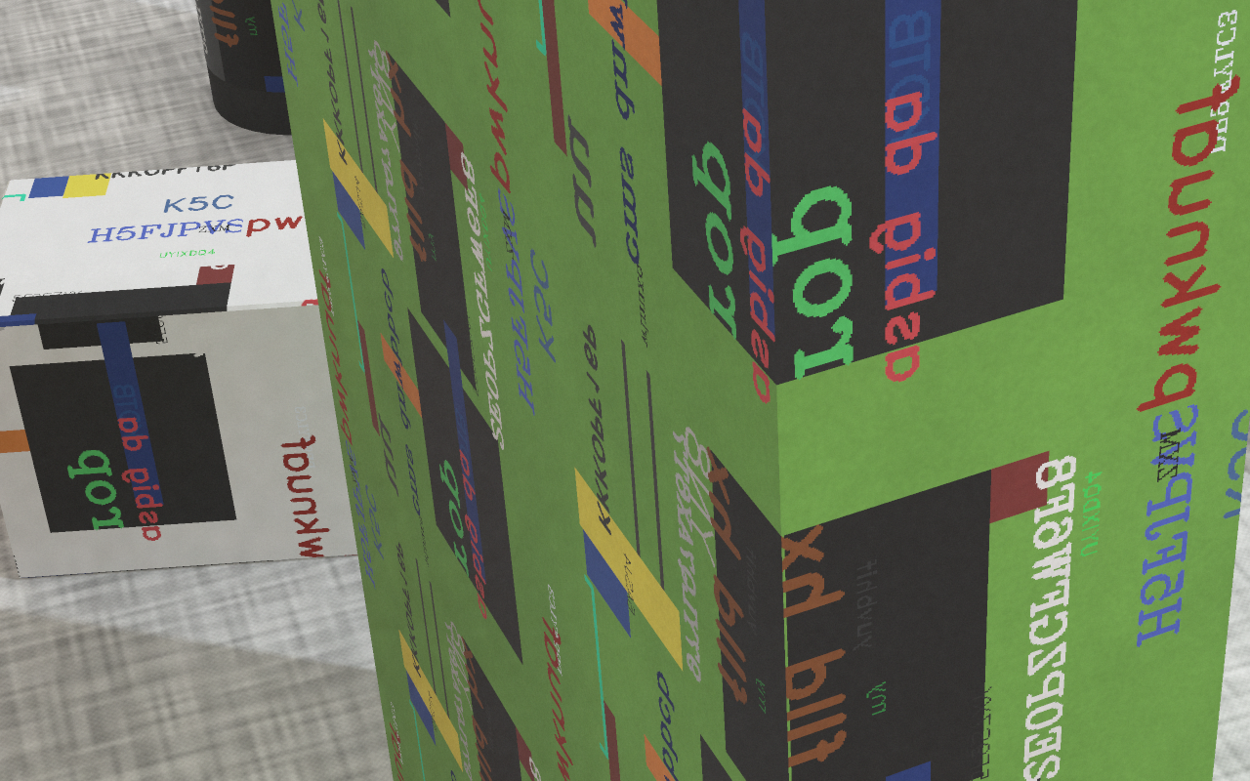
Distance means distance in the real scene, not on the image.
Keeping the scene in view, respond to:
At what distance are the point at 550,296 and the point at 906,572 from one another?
6.6 cm

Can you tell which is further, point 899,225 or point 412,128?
point 412,128

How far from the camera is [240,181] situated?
58.7 centimetres

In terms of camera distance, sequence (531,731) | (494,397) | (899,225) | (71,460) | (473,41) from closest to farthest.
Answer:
(899,225)
(473,41)
(494,397)
(531,731)
(71,460)

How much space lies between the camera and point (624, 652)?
0.313 metres

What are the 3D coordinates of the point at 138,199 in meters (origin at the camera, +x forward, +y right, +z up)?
(0.583, -0.117, 0.046)

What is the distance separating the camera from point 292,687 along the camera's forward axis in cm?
54.3

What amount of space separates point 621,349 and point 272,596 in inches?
12.09

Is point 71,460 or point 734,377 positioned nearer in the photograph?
point 734,377

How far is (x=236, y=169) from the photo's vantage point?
0.592 meters

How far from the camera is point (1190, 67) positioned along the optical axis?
0.775 ft

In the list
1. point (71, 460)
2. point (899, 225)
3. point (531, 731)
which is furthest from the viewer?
point (71, 460)

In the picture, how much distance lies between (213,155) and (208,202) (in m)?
0.176

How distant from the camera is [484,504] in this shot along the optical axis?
0.363 m

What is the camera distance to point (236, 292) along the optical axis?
21.45 inches

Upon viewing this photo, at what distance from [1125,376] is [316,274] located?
21.2 cm

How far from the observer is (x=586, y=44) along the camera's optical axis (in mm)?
261

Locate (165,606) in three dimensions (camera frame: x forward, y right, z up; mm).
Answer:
(569, -108, -51)

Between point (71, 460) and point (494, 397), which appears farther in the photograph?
point (71, 460)

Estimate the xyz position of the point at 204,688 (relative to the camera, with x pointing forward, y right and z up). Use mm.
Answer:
(544, -94, -67)

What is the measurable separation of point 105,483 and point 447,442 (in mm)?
213

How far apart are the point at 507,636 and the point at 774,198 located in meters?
0.162

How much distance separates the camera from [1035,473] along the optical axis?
25.6cm
